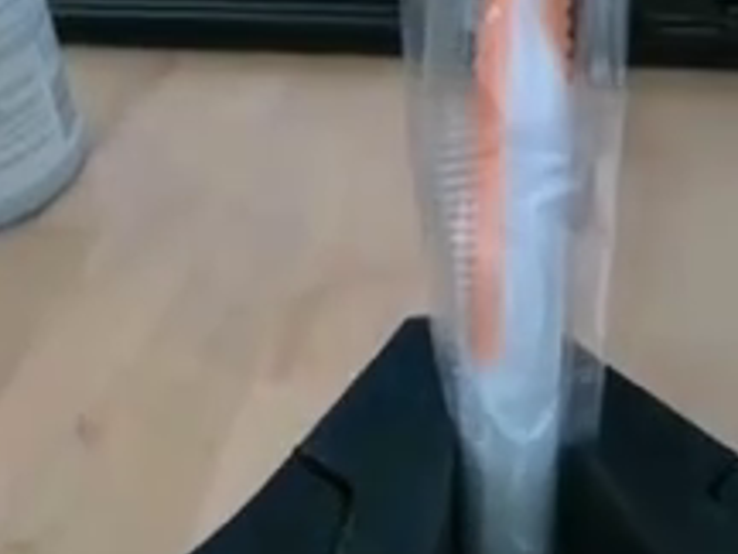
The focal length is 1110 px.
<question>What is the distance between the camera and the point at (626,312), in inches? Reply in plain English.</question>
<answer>The distance between the lens and the point at (626,312) is 16.6 inches.</answer>
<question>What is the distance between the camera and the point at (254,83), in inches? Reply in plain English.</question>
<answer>The distance between the lens and the point at (254,83) is 22.5 inches.</answer>
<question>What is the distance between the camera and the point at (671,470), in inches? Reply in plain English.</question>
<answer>The distance between the lens and the point at (671,470) is 3.0 inches.</answer>
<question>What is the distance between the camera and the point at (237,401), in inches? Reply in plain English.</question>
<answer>The distance between the lens and the point at (237,401) is 16.0 inches.</answer>
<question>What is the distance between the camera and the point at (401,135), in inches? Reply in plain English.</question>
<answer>The distance between the lens and the point at (401,135) is 20.7 inches.</answer>
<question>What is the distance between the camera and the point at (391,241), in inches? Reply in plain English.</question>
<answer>The distance between the lens and the point at (391,241) is 18.3 inches.</answer>
